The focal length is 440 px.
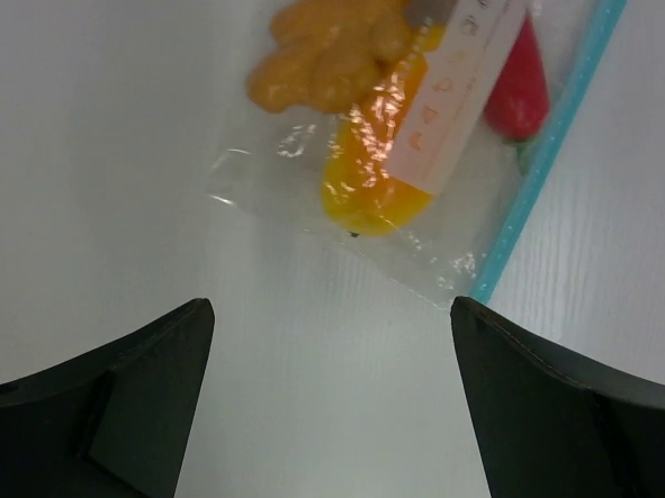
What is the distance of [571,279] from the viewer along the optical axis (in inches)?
10.42

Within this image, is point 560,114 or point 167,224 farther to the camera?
point 167,224

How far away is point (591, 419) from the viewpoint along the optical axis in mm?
69

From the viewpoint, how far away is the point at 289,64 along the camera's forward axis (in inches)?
8.36

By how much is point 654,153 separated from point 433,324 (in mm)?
159

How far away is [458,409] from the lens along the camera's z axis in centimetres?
28.7

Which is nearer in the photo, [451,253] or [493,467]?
[493,467]

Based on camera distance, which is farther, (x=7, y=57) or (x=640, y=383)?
(x=7, y=57)

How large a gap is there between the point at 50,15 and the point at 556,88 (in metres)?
0.31

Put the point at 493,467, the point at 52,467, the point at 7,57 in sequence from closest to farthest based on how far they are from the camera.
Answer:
1. the point at 52,467
2. the point at 493,467
3. the point at 7,57

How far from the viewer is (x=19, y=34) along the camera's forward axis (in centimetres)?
27.6

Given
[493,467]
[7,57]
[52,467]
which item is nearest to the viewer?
[52,467]

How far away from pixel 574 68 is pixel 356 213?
0.486 feet

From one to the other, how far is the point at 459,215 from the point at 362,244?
0.200 ft

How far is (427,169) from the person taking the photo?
215mm

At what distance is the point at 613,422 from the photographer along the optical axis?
63 mm

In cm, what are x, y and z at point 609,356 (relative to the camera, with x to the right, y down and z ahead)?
(17.1, 6.7, 27.0)

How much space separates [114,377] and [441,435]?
0.26m

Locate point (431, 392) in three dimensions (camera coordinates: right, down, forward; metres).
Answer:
(0.065, 0.094, 0.287)

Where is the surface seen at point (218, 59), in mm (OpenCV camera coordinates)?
(-69, -115, 266)

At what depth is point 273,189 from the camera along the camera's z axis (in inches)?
10.85

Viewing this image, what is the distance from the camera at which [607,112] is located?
24.8cm
